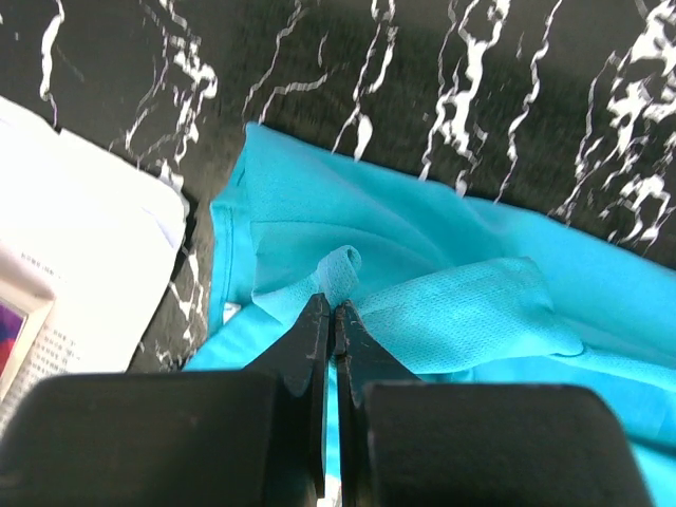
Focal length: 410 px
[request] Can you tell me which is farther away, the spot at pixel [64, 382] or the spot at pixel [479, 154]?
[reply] The spot at pixel [479, 154].
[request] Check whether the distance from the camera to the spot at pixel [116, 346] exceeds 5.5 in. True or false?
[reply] True.
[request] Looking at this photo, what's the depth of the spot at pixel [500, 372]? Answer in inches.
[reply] 10 in.
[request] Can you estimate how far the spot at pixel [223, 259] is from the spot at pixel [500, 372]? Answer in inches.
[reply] 8 in.
